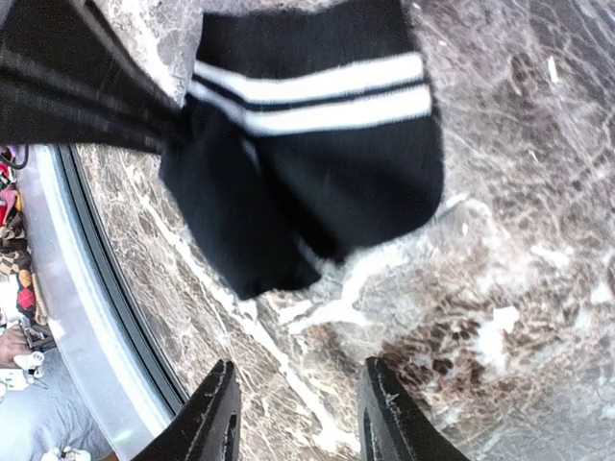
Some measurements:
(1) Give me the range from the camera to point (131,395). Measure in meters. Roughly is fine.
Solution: Approx. 0.24 meters.
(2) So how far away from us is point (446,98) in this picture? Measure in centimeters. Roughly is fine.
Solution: Approx. 7 centimeters.
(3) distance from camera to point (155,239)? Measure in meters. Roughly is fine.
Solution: Approx. 0.15 meters.
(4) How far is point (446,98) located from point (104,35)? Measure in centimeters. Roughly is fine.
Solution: Approx. 8 centimeters.
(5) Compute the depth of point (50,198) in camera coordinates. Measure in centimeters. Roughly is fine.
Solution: Approx. 27 centimeters.
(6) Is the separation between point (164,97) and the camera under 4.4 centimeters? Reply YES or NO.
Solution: NO.
